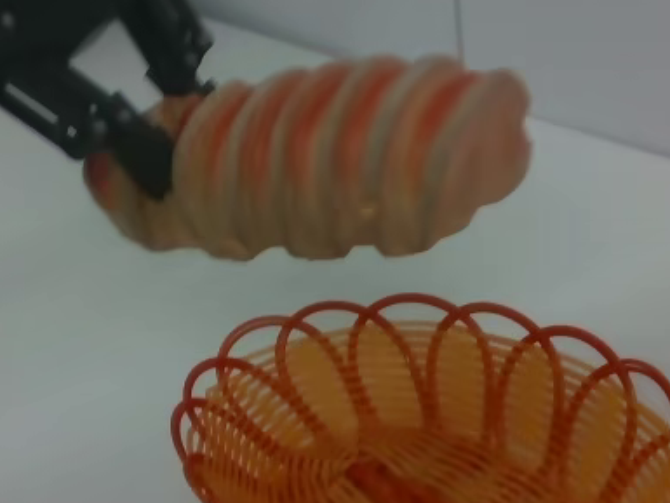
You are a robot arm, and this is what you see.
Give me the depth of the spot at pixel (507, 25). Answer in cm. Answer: 63.7
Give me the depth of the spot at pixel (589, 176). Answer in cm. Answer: 57.9
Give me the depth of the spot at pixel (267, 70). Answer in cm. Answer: 80.5
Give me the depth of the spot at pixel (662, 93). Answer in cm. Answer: 56.6
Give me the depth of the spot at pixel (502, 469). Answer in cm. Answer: 37.4
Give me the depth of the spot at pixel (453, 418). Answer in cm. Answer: 39.4
